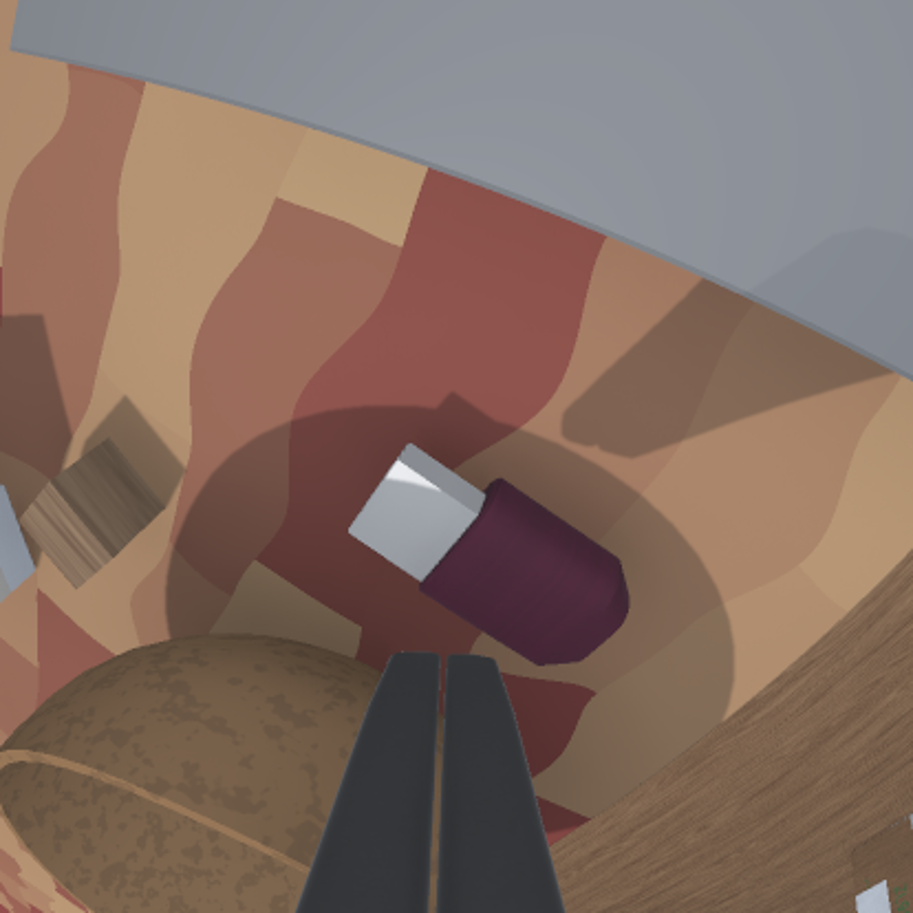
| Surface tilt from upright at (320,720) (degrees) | 13 |
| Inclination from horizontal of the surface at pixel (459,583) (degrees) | 0 |
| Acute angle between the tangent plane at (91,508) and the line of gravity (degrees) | 1 |
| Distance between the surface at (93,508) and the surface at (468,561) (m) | 0.082 |
